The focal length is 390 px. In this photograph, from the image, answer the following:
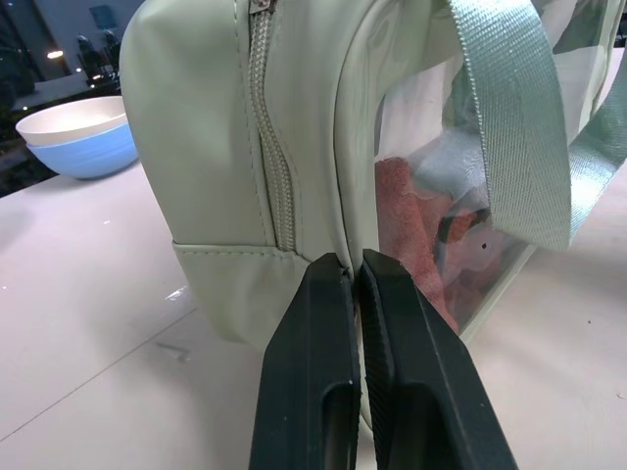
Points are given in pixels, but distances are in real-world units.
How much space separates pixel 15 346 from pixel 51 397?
0.214 feet

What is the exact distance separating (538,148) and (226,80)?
0.087 metres

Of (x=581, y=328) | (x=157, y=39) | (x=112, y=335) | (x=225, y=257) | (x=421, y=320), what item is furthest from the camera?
(x=112, y=335)

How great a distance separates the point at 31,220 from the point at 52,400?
0.886 feet

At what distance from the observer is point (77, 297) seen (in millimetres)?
273

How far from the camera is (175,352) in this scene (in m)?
0.213

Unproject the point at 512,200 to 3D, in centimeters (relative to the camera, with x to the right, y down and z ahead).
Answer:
(5.8, -1.1, 11.3)

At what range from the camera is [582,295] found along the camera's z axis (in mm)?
192

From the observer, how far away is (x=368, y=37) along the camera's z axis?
0.083 m

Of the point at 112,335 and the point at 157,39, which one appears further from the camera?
the point at 112,335

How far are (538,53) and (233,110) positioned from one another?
0.262ft

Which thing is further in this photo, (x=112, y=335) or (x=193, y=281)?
(x=112, y=335)

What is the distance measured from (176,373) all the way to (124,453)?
4.2 cm

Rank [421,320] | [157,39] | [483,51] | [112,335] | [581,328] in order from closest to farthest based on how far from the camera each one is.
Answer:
[421,320] → [483,51] → [157,39] → [581,328] → [112,335]

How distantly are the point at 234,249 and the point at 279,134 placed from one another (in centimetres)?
5.3

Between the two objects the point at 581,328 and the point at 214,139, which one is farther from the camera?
the point at 581,328

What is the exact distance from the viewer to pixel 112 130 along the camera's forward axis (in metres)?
0.419

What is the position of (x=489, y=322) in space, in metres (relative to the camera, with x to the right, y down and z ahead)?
(0.084, 0.042, 0.186)

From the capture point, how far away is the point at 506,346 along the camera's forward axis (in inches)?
6.90

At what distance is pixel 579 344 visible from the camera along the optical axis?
0.557ft

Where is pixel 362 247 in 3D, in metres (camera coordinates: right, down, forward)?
(0.012, 0.003, 0.094)

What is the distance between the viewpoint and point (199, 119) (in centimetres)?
11.8

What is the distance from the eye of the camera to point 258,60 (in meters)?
0.098
